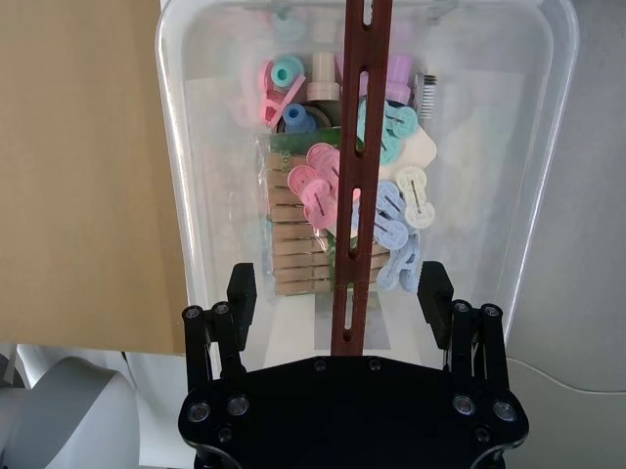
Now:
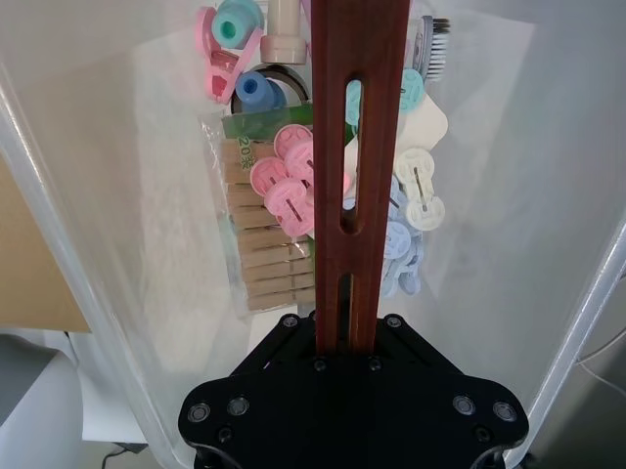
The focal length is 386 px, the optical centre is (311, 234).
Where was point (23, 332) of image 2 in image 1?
[87, 355]
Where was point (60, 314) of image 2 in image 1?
[116, 335]
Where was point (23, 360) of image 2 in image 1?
[87, 379]
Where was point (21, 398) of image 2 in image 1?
[84, 413]
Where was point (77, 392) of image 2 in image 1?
[134, 411]
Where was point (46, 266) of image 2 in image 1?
[104, 290]
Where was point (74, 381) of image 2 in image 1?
[131, 401]
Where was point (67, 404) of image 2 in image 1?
[125, 422]
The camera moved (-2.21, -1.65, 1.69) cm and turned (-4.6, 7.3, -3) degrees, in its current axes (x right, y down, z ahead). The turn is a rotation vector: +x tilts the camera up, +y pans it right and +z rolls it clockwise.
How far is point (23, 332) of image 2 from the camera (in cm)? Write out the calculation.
In image 1: (87, 355)
Lens distortion: small
Without the rotation = (87, 355) rotated by (4.6, -7.3, 3) degrees = (16, 317)
Disparity in y = 317 − 332 = -15 px
Pixels from centre = 317 − 234 = 83 px
Depth = (focal length × move down − pixels from centre × move ahead) / disparity = (386 × (-1.65) − 83 × 1.69) / (-15) = (-636.9 − 140.27) / (-15) = -777.17 / (-15) = 51.8 cm
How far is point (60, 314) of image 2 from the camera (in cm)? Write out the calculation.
In image 1: (116, 335)
Lens distortion: small
Without the rotation = (116, 335) rotated by (4.6, -7.3, 3) degrees = (49, 297)
Disparity in y = 297 − 314 = -17 px
Pixels from centre = 297 − 234 = 63 px
Depth = (focal length × move down − pixels from centre × move ahead) / disparity = (386 × (-1.65) − 63 × 1.69) / (-17) = (-636.9 − 106.47) / (-17) = -743.37 / (-17) = 43.7 cm
